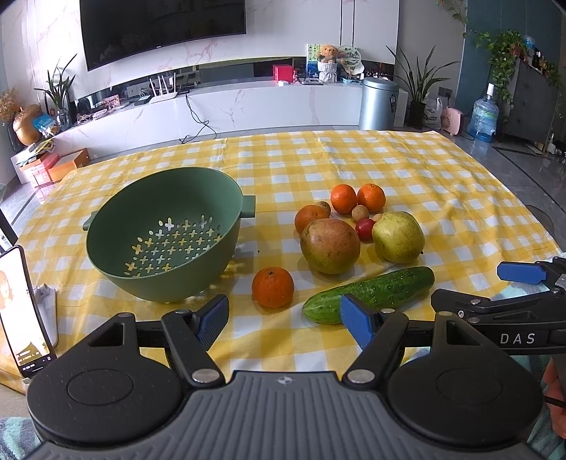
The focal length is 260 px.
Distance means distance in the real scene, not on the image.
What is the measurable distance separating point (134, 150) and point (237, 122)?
30.39 inches

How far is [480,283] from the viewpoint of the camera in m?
0.289

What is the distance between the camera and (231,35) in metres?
1.442

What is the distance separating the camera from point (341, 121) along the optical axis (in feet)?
5.847

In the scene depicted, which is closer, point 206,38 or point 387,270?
point 387,270

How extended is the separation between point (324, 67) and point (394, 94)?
553 millimetres

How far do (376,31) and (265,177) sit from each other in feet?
6.475

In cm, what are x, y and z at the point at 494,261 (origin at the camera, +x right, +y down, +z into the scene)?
(32.5, 3.8, 31.3)

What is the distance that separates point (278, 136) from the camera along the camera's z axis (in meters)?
0.621

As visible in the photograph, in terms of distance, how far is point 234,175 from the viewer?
48.6 centimetres

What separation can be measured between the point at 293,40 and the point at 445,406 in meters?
2.093

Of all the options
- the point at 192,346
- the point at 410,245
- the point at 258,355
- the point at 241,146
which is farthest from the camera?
the point at 241,146

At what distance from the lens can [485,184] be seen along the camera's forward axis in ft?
1.591

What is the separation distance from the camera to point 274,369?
0.750 feet

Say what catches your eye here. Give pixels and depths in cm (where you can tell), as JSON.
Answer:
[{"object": "phone", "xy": [21, 311]}, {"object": "green colander", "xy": [161, 233], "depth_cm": 36.8}]

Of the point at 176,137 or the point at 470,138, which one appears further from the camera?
the point at 470,138

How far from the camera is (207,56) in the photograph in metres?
1.523

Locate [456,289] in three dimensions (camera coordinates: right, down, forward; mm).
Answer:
(223, 69, 286)
